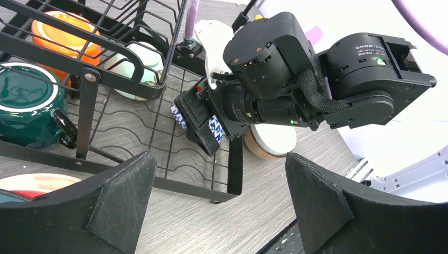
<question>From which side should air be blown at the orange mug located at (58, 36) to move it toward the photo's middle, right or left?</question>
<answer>Left</answer>
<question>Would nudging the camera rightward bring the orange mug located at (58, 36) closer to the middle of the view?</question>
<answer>No</answer>
